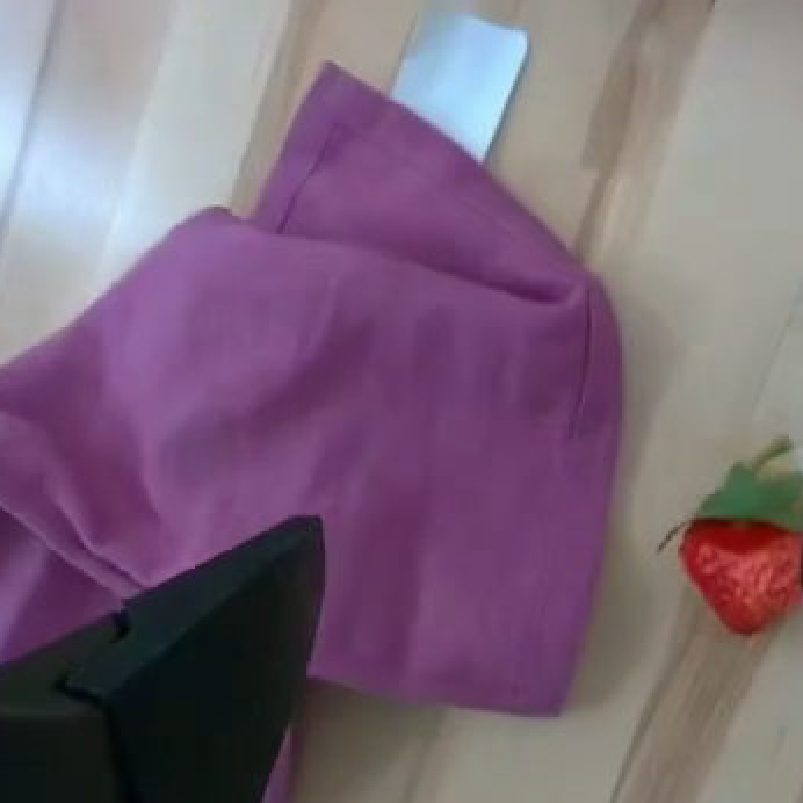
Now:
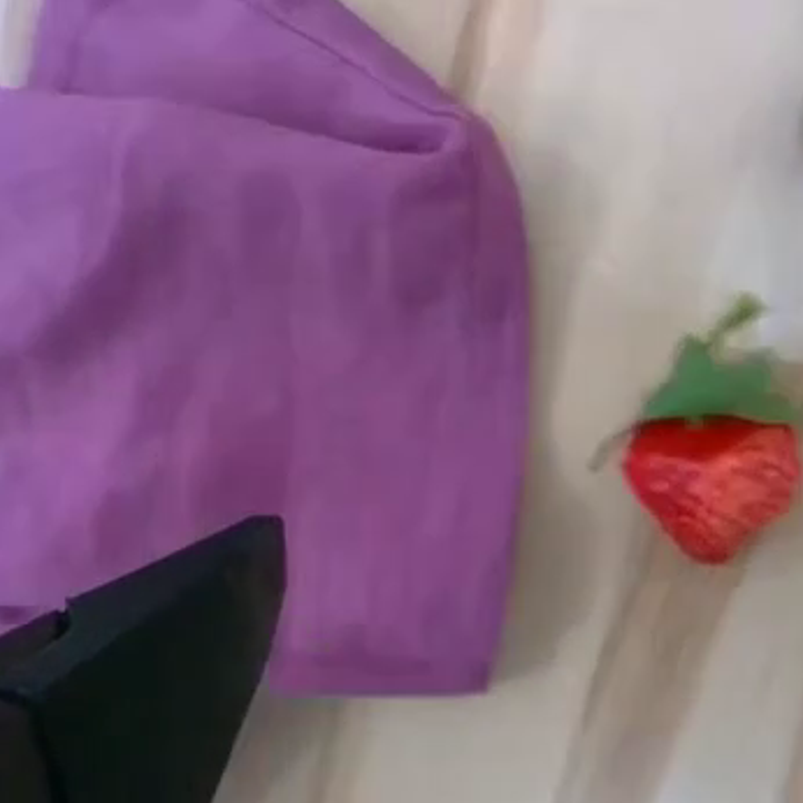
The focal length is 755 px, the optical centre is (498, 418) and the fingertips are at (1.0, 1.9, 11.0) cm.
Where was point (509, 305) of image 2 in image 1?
[605, 420]
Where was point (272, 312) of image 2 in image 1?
[427, 404]
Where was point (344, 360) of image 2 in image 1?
[475, 451]
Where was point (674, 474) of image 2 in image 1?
[719, 561]
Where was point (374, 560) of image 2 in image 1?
[480, 602]
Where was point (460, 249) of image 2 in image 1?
[571, 376]
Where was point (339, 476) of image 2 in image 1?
[460, 536]
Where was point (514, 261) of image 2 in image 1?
[611, 387]
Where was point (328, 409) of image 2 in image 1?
[457, 485]
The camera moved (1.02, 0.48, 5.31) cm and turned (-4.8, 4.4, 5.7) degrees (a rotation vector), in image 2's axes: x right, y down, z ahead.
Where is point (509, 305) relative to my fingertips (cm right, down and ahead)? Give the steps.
Same point in image 1: (605, 420)
Lens distortion: small
Corrected for the turn = (605, 420) rotated by (4.8, -4.4, -5.7) degrees = (543, 349)
Shift in y = 349 - 305 = 44 px
Pixels from centre = 349 - 418 = -69 px
Depth = (focal length × move down - pixels from centre × move ahead) / shift = (755 × 0.48 - (-69) × 5.31) / 44 = (362.4 - (-366.39)) / 44 = 728.79 / 44 = 16.6 cm
Right of the camera = (x - centre x) × depth / focal length = (509 - 498) × 16.6 / 755 = 0.2 cm
Down from the camera = (y - centre y) × depth / focal length = (305 - 418) × 16.6 / 755 = -2.5 cm
Offset = (right, down, depth) - fingertips = (0.2, -2.5, 16.6) - (1.0, 1.9, 11.0) = (-0.8, -4.4, 5.6) cm
Between the fingers? no
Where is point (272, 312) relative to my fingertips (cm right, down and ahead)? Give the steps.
Same point in image 1: (427, 404)
Lens distortion: small
Corrected for the turn = (427, 404) rotated by (4.8, -4.4, -5.7) degrees = (363, 350)
Shift in x = 363 - 272 = 91 px
Pixels from centre = 363 - 498 = -135 px
Depth = (focal length × move right - pixels from centre × move ahead) / shift = (755 × 1.02 - (-135) × 5.31) / 91 = (770.1 - (-716.85)) / 91 = 1486.95 / 91 = 16.3 cm
Right of the camera = (x - centre x) × depth / focal length = (272 - 498) × 16.3 / 755 = -4.9 cm
Down from the camera = (y - centre y) × depth / focal length = (312 - 418) × 16.3 / 755 = -2.3 cm
Offset = (right, down, depth) - fingertips = (-4.9, -2.3, 16.3) - (1.0, 1.9, 11.0) = (-5.9, -4.2, 5.3) cm
Between the fingers? no
